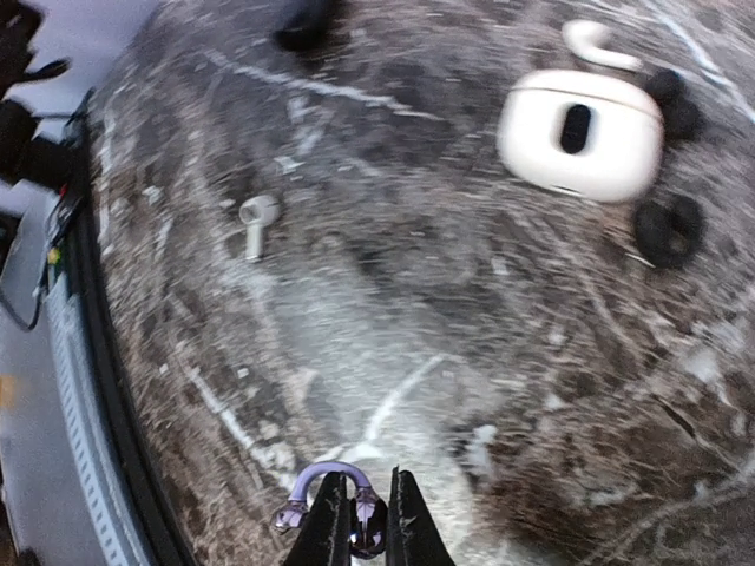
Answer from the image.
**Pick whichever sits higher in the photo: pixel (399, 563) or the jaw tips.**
The jaw tips.

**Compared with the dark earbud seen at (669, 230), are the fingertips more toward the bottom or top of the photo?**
Bottom.

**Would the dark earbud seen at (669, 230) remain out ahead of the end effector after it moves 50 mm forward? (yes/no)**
No.

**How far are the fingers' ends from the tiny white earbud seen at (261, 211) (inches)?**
5.2

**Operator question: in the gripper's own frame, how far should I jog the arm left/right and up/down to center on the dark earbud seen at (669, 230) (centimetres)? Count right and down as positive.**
(9.3, -5.9)

